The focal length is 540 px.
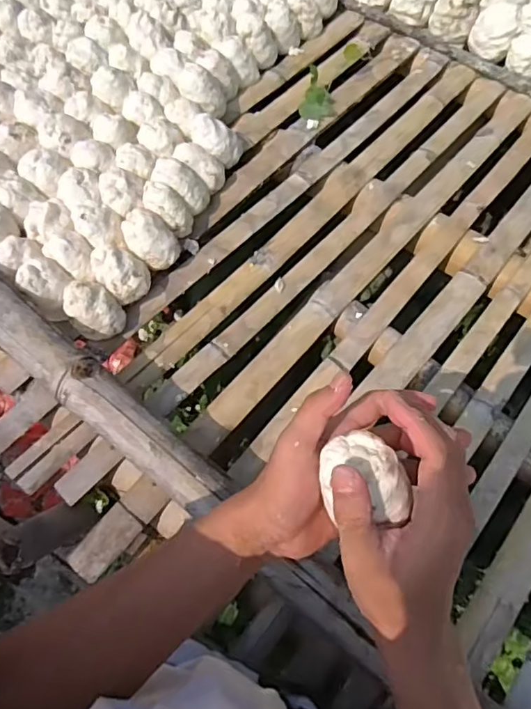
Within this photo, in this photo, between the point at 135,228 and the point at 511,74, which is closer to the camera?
the point at 135,228

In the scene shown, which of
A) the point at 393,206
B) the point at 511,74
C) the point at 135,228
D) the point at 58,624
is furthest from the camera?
the point at 511,74

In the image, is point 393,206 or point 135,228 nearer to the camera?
point 135,228

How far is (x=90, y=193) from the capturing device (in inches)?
29.08

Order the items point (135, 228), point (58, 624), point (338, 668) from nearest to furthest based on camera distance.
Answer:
point (58, 624) < point (338, 668) < point (135, 228)

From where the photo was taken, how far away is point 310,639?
1.962ft

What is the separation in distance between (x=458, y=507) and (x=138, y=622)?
22.1 centimetres

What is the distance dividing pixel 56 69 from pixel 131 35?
150mm

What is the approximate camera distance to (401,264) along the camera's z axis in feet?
2.839

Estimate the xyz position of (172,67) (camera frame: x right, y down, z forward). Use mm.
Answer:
(-154, -474, 856)

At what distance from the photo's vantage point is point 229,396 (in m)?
0.694

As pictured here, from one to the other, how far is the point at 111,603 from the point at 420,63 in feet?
3.515

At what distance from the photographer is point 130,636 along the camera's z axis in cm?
36.8

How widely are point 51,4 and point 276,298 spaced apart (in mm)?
671

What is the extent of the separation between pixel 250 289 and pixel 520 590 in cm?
49.2

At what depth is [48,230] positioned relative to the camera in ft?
2.374

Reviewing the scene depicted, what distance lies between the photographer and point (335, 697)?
1.903 ft

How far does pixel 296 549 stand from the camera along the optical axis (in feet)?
1.293

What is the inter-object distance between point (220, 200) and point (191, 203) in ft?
0.237

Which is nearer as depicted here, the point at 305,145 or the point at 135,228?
the point at 135,228

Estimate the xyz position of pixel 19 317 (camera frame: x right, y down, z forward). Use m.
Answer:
(-0.286, -0.044, 0.622)

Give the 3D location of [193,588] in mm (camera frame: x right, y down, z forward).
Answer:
(-49, 157, 380)

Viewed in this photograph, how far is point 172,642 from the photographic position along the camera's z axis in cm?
38.4
